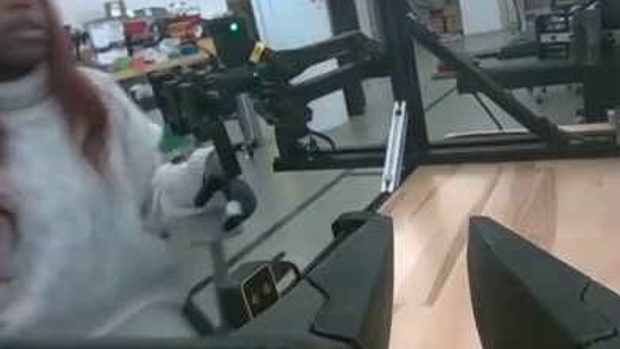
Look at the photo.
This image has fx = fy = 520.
Q: Which object has the greater depth, the point at x=386, y=294 or the point at x=430, y=40?
A: Probably the point at x=430, y=40.
Q: Where along the depth axis is the point at x=376, y=175, counting from the camera?
A: 823 millimeters from the camera.
Q: Is the point at x=319, y=141 or the point at x=486, y=306 the nearer one?
A: Closer: the point at x=486, y=306
Q: What's the distance to the point at x=478, y=141 from the camera position?
A: The point at x=478, y=141 sits about 802 millimeters away.
